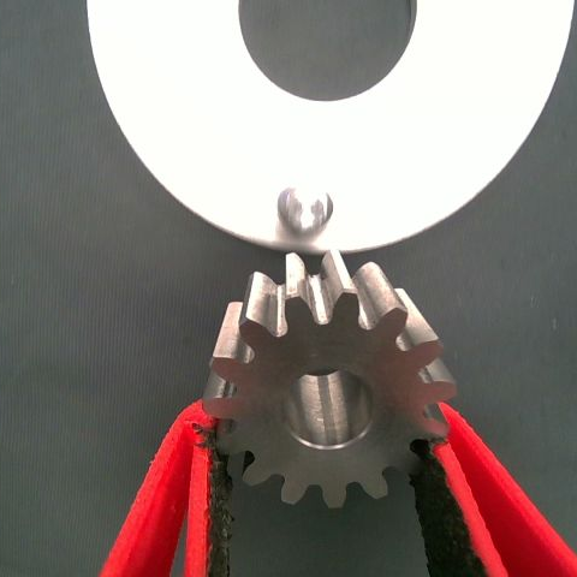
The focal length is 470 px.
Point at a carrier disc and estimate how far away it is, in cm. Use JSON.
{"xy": [186, 155], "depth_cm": 13.4}
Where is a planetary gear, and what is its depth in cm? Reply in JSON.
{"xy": [329, 384], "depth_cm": 9.3}
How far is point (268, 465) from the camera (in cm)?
8.1
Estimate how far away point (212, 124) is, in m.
0.132
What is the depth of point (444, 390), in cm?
7.4
